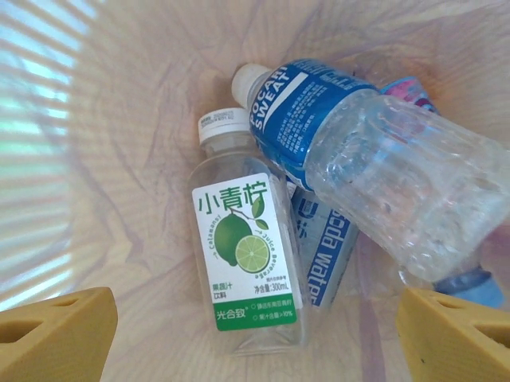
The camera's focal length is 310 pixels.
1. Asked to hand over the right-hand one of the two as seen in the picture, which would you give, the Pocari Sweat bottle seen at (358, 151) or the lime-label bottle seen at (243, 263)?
The Pocari Sweat bottle.
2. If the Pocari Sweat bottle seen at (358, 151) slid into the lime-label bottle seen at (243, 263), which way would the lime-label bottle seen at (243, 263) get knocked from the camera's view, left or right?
Left.
